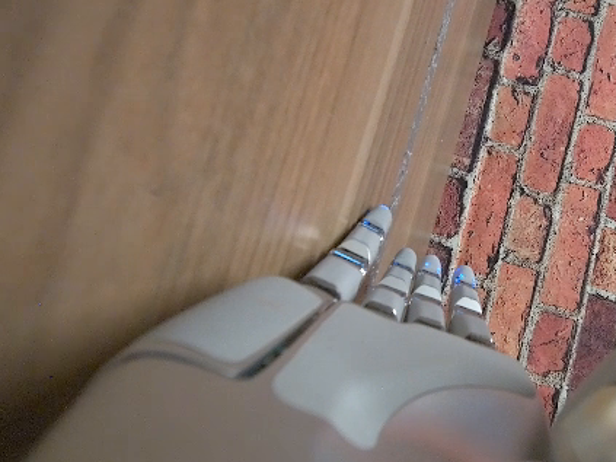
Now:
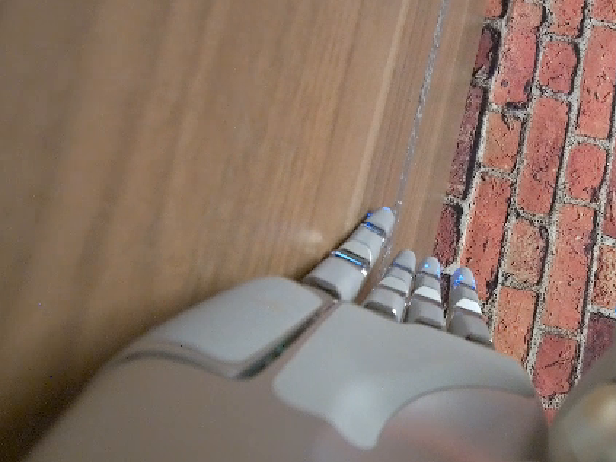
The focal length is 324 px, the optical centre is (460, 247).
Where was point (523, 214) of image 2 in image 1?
[527, 192]
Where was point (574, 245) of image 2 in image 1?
[577, 226]
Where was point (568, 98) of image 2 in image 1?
[580, 77]
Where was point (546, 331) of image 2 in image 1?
[544, 309]
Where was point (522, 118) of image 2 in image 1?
[532, 94]
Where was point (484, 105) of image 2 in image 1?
[494, 78]
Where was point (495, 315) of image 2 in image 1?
[494, 290]
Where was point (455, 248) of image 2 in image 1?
[457, 221]
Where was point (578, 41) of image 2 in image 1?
[594, 19]
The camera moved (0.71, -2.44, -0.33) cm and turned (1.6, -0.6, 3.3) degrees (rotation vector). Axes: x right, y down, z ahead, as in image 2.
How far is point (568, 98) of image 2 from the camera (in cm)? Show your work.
Match in image 1: (580, 77)
Lens distortion: small, but non-square pixels can throw off triangulation
Depth ≈ 52.6 cm
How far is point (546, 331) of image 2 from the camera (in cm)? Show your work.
Match in image 1: (544, 309)
Lens distortion: small, but non-square pixels can throw off triangulation
Depth ≈ 48.9 cm
